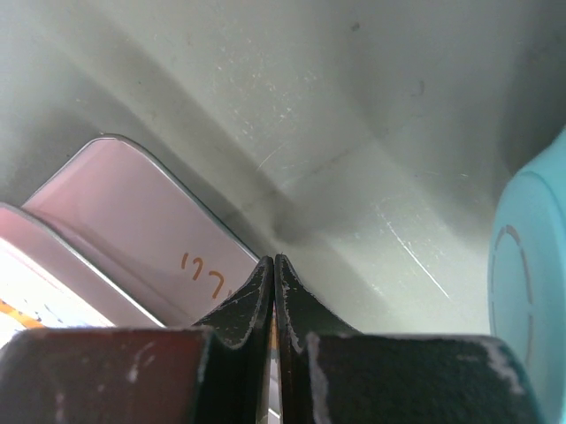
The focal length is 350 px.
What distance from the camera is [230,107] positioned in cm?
11.3

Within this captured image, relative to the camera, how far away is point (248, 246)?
169 mm

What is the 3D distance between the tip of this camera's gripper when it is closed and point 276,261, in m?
0.014

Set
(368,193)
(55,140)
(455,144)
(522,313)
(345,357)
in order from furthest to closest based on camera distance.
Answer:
1. (55,140)
2. (368,193)
3. (455,144)
4. (522,313)
5. (345,357)

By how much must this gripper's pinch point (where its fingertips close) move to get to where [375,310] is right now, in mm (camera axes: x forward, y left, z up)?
(26, -51, -28)

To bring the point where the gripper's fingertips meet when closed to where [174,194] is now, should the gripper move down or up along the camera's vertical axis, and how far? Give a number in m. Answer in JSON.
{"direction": "up", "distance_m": 0.028}

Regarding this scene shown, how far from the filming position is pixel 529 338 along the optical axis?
61 millimetres

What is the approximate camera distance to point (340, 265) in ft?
0.514

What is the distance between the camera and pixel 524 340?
64 mm

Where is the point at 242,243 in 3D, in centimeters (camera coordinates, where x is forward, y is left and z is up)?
(16.4, 1.9, -1.3)

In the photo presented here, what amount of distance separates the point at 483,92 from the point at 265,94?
0.059 m

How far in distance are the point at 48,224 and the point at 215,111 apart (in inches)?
2.53

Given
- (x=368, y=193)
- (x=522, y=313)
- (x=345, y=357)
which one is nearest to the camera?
(x=345, y=357)

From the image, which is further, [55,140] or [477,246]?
[55,140]

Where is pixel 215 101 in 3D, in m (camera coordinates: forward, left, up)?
(0.113, 0.022, 0.037)

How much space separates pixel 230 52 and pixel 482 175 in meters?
0.082

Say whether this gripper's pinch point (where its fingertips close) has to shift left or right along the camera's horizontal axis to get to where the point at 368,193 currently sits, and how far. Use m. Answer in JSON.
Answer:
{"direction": "right", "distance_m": 0.033}

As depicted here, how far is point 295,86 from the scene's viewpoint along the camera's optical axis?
10.0 centimetres

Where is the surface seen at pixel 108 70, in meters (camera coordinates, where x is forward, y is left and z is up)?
(0.117, 0.060, 0.049)

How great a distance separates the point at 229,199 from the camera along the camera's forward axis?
0.484 ft

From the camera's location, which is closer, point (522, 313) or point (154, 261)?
point (522, 313)

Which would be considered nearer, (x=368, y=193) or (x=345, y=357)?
(x=345, y=357)

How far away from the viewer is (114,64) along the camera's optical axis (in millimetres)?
114

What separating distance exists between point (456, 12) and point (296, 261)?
0.383 feet

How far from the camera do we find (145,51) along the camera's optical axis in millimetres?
107
